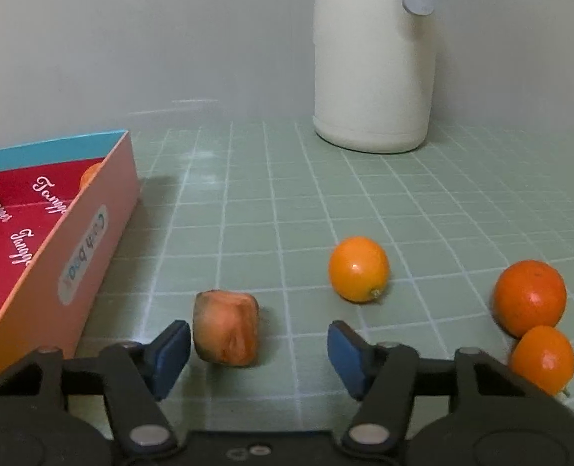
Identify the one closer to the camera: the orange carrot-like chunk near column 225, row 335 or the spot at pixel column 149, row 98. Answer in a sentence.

Of the spot at pixel column 149, row 98 and the orange carrot-like chunk near column 225, row 335, the one nearer the lens is the orange carrot-like chunk near column 225, row 335.

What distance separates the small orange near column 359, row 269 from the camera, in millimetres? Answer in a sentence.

The range from the camera to the small orange near column 359, row 269 is 176 millimetres.

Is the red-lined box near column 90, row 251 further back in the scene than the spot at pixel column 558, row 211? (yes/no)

no

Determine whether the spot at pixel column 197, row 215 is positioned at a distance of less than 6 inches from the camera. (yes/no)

no

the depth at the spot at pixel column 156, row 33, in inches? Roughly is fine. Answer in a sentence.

The spot at pixel column 156, row 33 lies at roughly 16 inches from the camera.

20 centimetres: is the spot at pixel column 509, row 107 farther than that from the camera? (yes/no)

yes

